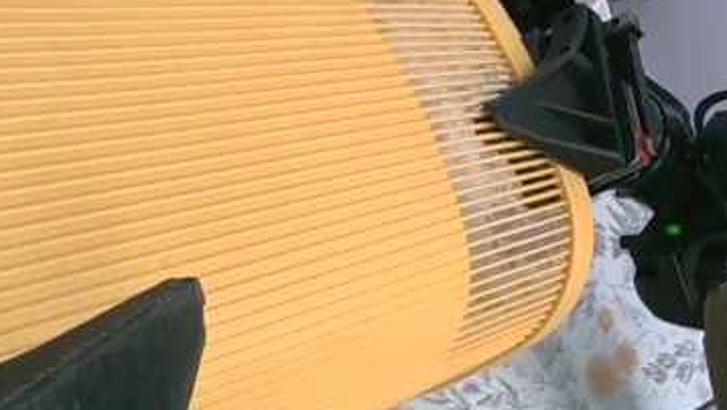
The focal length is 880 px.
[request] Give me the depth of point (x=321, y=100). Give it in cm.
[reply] Roughly 33.2 centimeters.
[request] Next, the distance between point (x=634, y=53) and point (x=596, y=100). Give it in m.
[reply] Roughly 0.043 meters.
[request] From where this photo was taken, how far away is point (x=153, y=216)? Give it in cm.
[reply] Roughly 27.1 centimeters.
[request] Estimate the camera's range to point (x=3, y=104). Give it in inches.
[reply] Roughly 10.1 inches.
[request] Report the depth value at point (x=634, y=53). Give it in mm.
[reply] Roughly 459 millimeters.
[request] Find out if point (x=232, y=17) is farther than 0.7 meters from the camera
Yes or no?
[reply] No.
